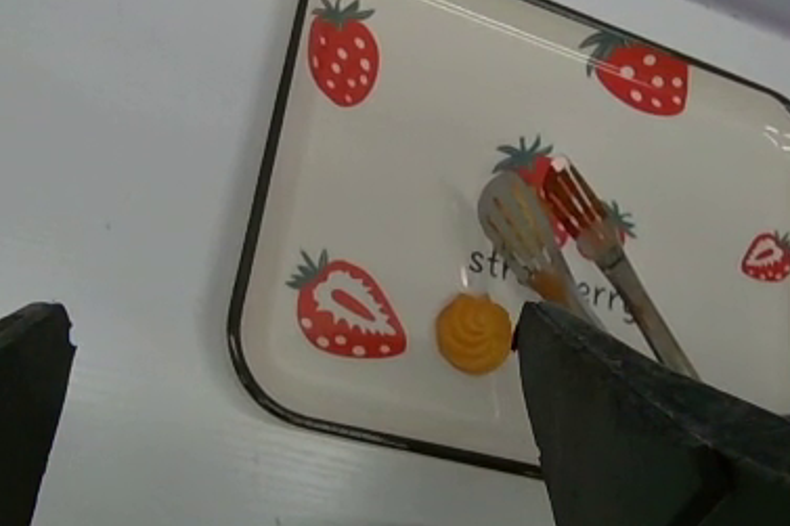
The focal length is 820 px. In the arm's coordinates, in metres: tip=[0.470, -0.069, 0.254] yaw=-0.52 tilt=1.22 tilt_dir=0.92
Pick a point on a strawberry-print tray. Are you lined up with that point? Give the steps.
Strawberry-print tray: pixel (432, 78)
Spot straight below the gripper: (136, 417)
Gap right in the picture ≈ 0.148 m
Gap up in the picture ≈ 0.184 m
Picture right, in the arm's axes = (cos(yaw), sin(yaw)) = (cos(-0.52), sin(-0.52)) = (0.868, -0.497)
Picture up, in the arm's axes = (-sin(yaw), cos(yaw)) = (0.497, 0.868)
Move = gap right × picture right + gap up × picture up = 0.148 × (0.868, -0.497) + 0.184 × (0.497, 0.868) = (0.220, 0.086) m
Target = tip + move = (0.470, -0.069) + (0.220, 0.086) = (0.690, 0.017) m
Distance to move = √(0.220² + 0.086²) = 0.236 m
Lined up (within 0.02 m)? 0.236 ≥ 0.02, so no
